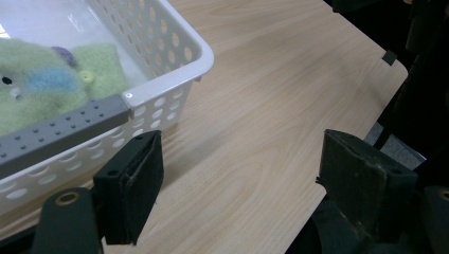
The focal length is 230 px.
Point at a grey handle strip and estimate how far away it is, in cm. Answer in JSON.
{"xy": [65, 131], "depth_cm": 9.4}
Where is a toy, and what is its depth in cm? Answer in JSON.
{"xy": [47, 89], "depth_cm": 13.4}
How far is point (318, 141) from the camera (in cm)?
25.3
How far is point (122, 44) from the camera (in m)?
0.229
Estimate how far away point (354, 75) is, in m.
0.345
